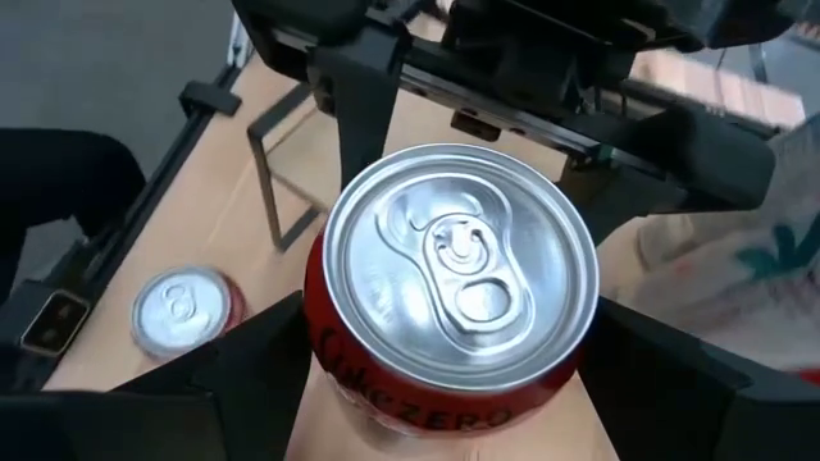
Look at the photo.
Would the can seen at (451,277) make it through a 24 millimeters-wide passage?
no

